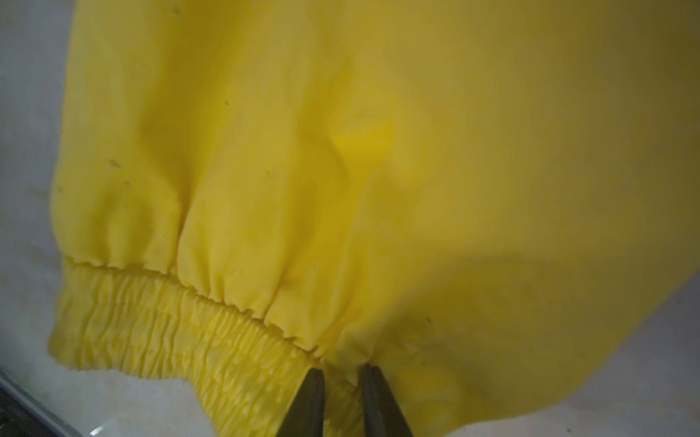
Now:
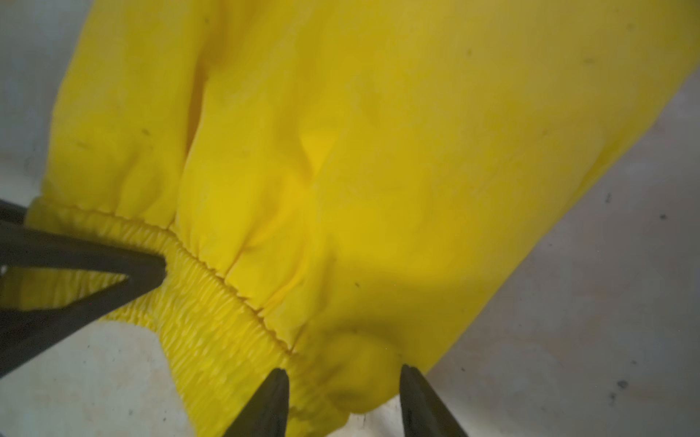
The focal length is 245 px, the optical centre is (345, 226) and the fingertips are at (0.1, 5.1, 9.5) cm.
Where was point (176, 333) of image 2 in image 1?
[216, 389]
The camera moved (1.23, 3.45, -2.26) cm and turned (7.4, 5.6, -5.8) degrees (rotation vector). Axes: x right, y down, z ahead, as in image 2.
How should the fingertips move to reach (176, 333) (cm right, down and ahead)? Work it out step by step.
Same point in image 1: (216, 389)
Lens distortion: small
Corrected for the turn = (216, 389) rotated by (-7.4, -5.6, 5.8) degrees = (147, 434)
Disparity in y = 434 − 333 = 101 px
Pixels from centre = 434 − 226 = 208 px
Depth = (focal length × move down − pixels from centre × move ahead) / disparity = (245 × 3.45 − 208 × (-2.26)) / 101 = (845.25 − (-470.08)) / 101 = 1315.33 / 101 = 13.0 cm
Right of the camera ≈ -9.0 cm
Down from the camera ≈ 5.3 cm
Offset = (right, down, depth) − fingertips = (-9.0, 5.3, 13.0) − (0.1, 5.1, 9.5) = (-9.1, 0.2, 3.5) cm
Between the fingers? no
